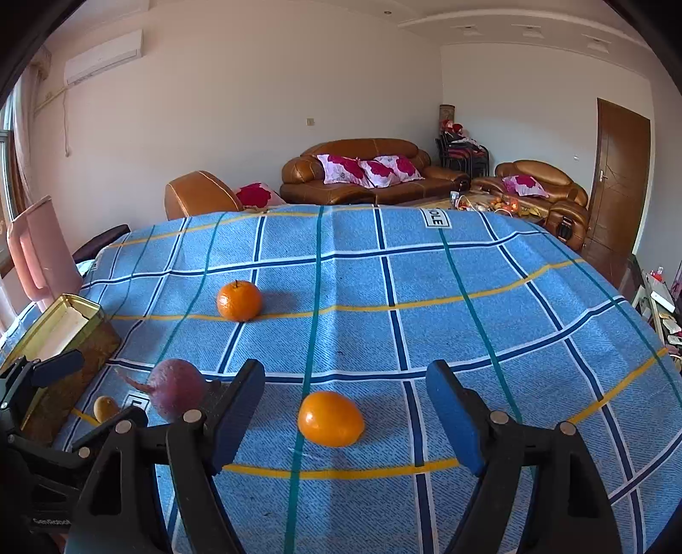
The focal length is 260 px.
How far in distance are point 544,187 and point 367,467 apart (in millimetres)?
3556

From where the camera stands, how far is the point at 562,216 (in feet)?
6.39

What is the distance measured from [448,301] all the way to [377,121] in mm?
3438

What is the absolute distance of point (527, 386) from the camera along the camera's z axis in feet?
0.53

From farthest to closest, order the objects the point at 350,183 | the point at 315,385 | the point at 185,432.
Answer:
the point at 350,183 → the point at 315,385 → the point at 185,432

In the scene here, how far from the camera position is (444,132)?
3.13 m

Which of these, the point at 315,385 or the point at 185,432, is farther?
the point at 315,385

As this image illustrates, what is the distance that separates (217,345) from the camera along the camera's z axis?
9.05 inches

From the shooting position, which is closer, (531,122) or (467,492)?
(467,492)

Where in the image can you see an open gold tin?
(64, 328)

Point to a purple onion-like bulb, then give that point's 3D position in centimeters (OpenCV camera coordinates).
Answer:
(177,390), at (-10.8, 6.3, 13.6)

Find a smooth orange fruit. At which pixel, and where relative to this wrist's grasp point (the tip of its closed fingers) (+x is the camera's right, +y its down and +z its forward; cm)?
(330,419), offset (-0.9, 3.7, 1.0)

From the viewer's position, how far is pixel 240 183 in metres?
2.30

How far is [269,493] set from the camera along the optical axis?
4.74 inches

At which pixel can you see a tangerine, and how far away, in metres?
(239, 300), 0.245 metres

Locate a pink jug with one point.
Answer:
(41, 252)

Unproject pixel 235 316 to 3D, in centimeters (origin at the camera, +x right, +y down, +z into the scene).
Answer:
(-11.0, 2.4, 24.8)

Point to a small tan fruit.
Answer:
(104, 408)

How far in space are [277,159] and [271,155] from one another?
0.09 m

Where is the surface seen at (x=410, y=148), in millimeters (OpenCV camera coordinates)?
(869, -1907, 2980)

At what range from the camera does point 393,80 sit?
2.65m

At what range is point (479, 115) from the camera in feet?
9.67

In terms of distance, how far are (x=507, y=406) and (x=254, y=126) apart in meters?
2.79
